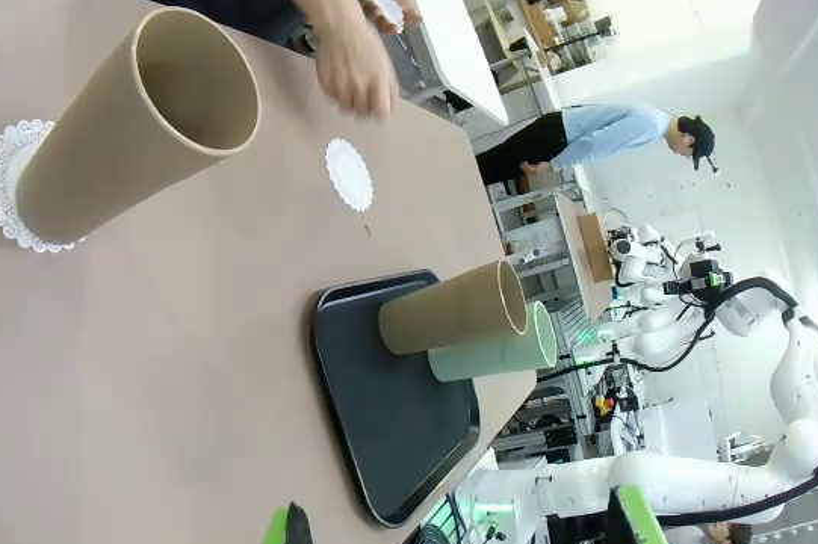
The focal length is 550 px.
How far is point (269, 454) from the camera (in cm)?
44.0
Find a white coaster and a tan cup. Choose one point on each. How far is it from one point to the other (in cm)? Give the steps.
White coaster: at (351, 179), depth ≈ 66.2 cm
Tan cup: at (112, 166), depth ≈ 23.1 cm
Offset in the image plane ≈ 13.4 cm
Depth offset = 66.2 − 23.1 = 43.1 cm
Straight-line distance = √(offset in the image plane² + depth offset²) = √(13.4² + 43.1²) = 45.1 cm
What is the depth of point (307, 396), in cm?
50.2
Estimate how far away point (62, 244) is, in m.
0.302
